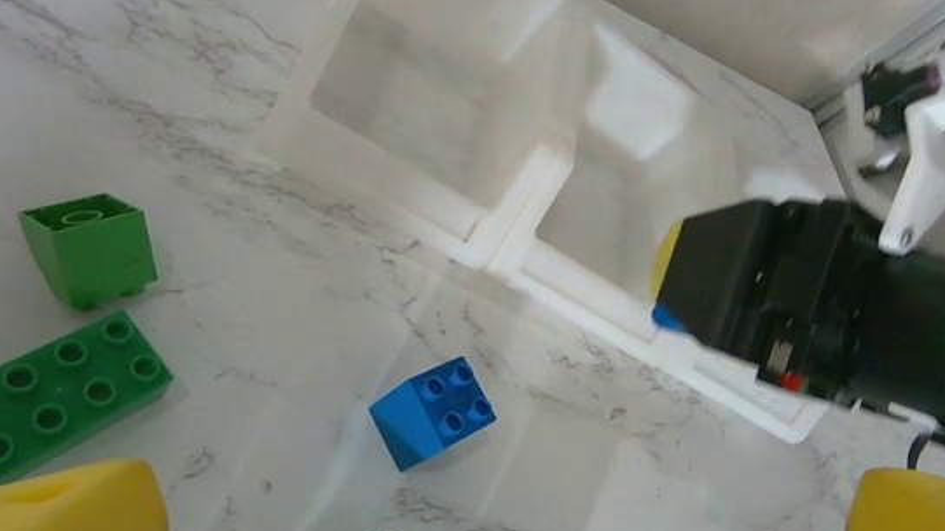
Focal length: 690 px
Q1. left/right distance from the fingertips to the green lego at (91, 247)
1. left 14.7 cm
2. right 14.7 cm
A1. 1

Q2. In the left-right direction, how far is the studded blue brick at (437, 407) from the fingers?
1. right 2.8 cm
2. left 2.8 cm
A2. 2

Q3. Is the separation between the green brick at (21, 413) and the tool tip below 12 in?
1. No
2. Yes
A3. 2

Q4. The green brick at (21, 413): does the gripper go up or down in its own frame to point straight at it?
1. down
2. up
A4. 1

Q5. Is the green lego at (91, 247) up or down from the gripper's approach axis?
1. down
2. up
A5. 1

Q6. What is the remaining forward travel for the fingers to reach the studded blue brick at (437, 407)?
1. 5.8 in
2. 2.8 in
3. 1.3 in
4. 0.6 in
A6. 1

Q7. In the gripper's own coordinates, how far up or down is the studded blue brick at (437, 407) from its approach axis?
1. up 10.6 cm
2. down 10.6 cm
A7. 2

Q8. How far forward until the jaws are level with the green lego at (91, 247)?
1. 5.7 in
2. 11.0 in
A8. 1

